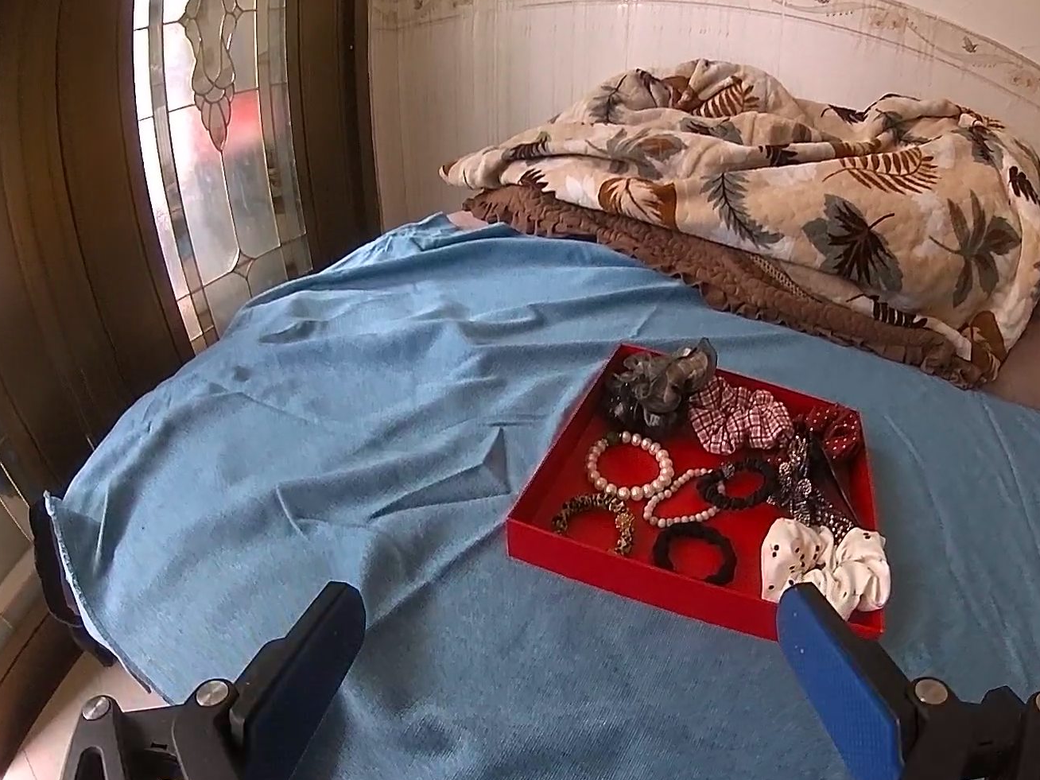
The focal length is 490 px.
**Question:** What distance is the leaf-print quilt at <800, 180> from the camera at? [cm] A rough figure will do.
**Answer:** About 52 centimetres

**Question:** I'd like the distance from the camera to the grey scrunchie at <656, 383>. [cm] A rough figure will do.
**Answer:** About 35 centimetres

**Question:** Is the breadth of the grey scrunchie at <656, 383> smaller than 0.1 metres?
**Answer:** Yes

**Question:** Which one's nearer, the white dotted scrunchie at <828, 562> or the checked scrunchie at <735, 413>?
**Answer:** The white dotted scrunchie

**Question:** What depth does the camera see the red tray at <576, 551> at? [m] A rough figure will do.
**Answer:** About 0.27 metres

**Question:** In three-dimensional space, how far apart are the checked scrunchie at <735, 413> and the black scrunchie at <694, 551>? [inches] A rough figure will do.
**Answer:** About 5 inches

